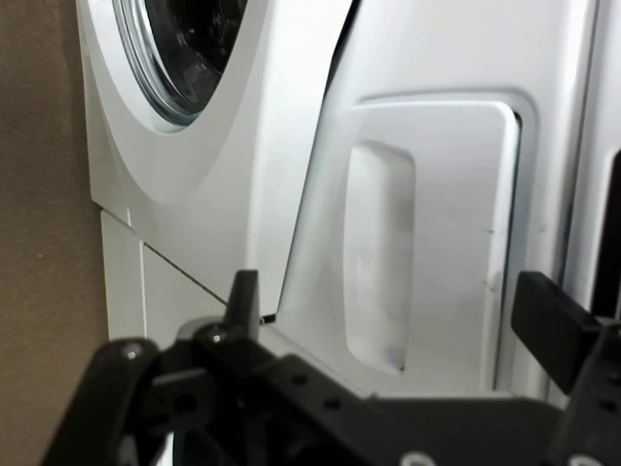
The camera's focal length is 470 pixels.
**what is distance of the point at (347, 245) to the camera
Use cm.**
Roughly 23.8cm.

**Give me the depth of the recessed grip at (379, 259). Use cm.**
Roughly 23.2cm.

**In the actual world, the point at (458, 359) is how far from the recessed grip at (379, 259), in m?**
Roughly 0.059m.

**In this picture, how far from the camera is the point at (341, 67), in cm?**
Roughly 22.7cm.

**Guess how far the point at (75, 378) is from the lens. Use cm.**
Roughly 85.5cm.

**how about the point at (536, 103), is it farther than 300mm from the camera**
No.

